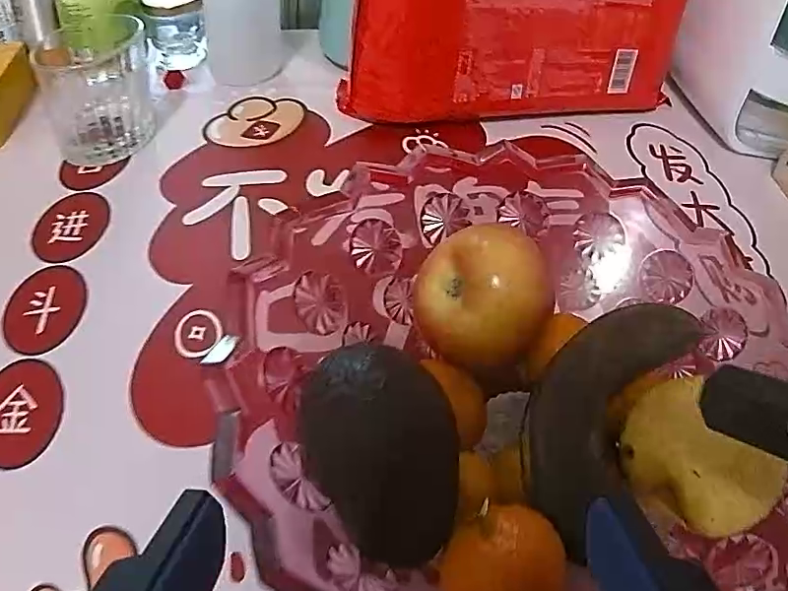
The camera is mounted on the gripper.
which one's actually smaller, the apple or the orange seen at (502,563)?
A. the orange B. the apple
A. the orange
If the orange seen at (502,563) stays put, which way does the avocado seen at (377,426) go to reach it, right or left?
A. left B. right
B. right
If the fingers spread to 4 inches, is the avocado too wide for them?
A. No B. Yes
A. No
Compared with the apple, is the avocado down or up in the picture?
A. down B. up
A. down
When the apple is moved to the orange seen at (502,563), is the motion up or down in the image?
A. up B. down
B. down
